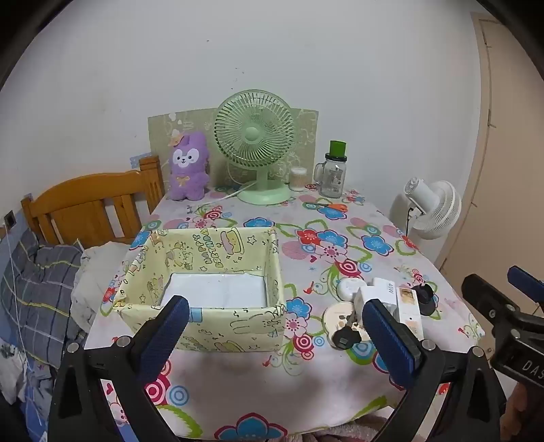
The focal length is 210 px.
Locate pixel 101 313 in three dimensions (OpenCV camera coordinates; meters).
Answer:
(-0.300, 0.132, 0.252)

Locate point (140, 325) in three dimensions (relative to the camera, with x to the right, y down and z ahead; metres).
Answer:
(-0.151, 0.099, 0.185)

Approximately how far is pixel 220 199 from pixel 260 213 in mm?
156

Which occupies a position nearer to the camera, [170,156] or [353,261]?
[353,261]

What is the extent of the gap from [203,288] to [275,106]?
0.424 meters

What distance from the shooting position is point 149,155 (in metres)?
0.609

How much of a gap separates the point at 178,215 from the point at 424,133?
1070 mm

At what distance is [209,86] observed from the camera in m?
0.527

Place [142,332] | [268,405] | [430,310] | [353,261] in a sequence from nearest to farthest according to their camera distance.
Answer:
[142,332]
[268,405]
[430,310]
[353,261]

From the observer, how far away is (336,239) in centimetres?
46.7

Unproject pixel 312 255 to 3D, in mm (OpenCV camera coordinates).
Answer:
(78, 35, 420)

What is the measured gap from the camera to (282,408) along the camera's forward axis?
0.181 m

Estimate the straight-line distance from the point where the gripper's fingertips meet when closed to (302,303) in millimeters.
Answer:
205

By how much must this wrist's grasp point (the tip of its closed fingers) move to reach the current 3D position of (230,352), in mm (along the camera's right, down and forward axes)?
(-58, 116, 111)

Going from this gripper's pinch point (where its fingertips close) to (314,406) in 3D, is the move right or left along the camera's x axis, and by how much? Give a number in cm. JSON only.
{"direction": "right", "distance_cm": 4.7}

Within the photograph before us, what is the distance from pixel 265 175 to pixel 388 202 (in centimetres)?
63.4

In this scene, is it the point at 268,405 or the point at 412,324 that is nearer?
the point at 268,405

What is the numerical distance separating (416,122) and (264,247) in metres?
0.904

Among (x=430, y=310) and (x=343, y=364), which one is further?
(x=430, y=310)

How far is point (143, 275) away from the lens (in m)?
0.244

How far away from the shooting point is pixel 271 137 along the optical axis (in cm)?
46.6

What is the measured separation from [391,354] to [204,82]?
2.502 ft

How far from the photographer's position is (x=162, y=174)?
0.661 metres

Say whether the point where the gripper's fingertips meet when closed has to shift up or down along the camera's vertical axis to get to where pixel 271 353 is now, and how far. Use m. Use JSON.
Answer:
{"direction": "down", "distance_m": 0.116}

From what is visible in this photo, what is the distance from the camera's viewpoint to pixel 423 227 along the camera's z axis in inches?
28.55

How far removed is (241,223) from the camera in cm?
51.8

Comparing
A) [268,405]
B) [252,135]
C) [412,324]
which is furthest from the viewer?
[252,135]
